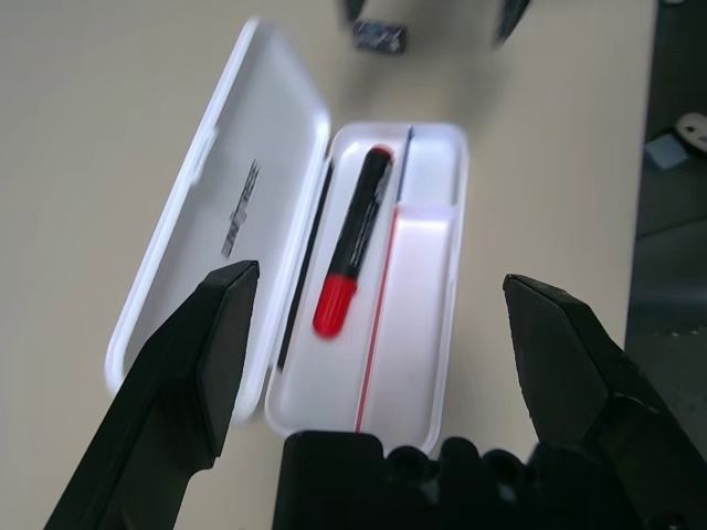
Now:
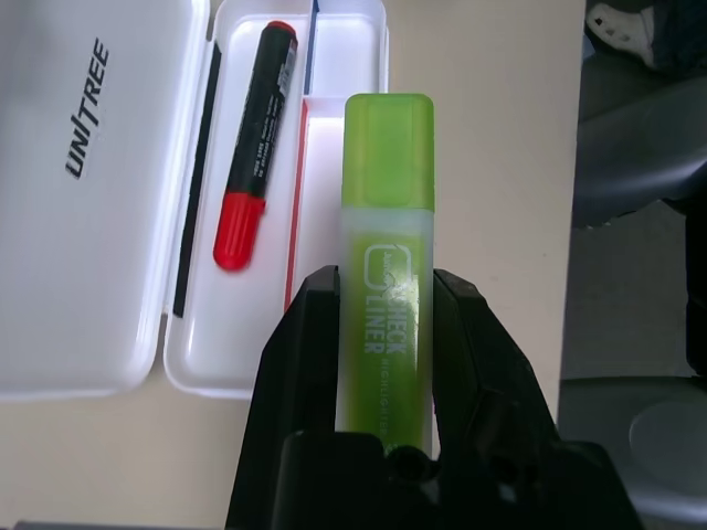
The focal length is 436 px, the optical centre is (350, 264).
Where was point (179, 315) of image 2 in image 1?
[280, 368]
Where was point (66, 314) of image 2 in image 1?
hidden
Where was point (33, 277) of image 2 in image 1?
hidden
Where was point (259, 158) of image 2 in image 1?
[355, 251]
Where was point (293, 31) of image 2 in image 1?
[390, 153]
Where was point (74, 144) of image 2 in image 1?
[229, 233]
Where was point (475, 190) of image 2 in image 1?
hidden
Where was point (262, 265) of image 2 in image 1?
[350, 335]
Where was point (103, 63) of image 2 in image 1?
[255, 175]
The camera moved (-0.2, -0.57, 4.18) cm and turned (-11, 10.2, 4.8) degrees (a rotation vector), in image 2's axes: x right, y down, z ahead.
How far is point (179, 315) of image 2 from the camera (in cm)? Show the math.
Match in image 1: (280, 368)
Lens distortion: small
With the camera's turn undone = (280, 368) rotated by (11, -10.2, -4.8) degrees = (206, 294)
Parallax in x = 206 − 179 = 27 px
Pixels from centre = 206 − 350 = -144 px
Depth = (focal length × move right − pixels from centre × move ahead) ÷ parallax = (436 × (-0.2) − (-144) × 4.18) ÷ 27 = (-87.2 − (-601.92)) ÷ 27 = 514.72 ÷ 27 = 19.1 cm
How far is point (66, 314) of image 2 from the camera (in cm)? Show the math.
Match in image 1: hidden, so can't triangulate
Estimated depth ≈ 14.4 cm
